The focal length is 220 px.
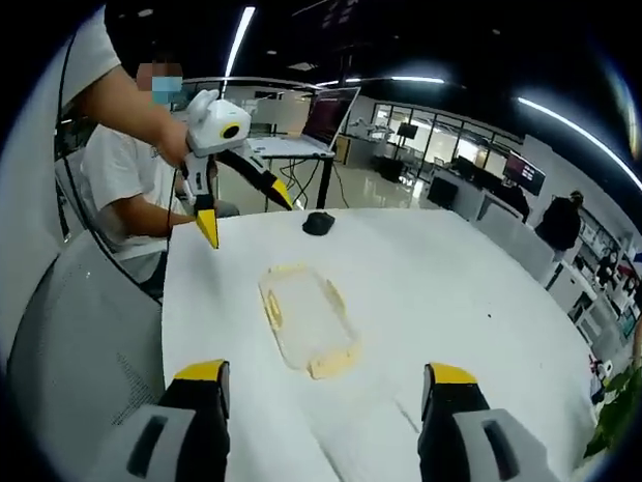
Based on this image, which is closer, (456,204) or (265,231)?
(265,231)

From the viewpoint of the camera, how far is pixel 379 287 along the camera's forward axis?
38.9cm

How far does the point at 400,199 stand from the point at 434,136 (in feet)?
8.662

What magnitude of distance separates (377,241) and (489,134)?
565.1 cm

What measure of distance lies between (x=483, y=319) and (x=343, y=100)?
73.4 centimetres

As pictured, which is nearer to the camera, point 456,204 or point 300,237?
point 300,237

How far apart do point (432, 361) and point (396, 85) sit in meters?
6.438

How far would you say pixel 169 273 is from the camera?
1.038 feet

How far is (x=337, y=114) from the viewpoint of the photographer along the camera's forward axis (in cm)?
62.7

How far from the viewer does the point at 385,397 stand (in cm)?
21.0

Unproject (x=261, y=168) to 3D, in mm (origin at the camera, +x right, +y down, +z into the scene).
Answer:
(-86, -106, 297)

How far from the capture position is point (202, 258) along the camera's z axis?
367mm

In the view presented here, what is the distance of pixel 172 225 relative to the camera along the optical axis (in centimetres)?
52.5

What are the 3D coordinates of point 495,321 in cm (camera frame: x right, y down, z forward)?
(39.2, 17.2, 34.7)

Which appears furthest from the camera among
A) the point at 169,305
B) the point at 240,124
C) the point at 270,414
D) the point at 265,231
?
the point at 265,231

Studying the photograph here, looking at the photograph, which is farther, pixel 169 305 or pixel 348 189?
pixel 348 189

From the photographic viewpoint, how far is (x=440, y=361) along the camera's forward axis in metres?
0.261

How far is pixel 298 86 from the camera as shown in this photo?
15.800 feet

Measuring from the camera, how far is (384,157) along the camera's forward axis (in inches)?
190.44

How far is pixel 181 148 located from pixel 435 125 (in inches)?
234.64

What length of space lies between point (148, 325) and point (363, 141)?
5.208 m

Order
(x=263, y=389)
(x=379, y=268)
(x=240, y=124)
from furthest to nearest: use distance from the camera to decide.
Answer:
1. (x=379, y=268)
2. (x=240, y=124)
3. (x=263, y=389)

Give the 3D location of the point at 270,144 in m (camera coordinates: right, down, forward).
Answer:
(-0.176, -0.343, 0.705)
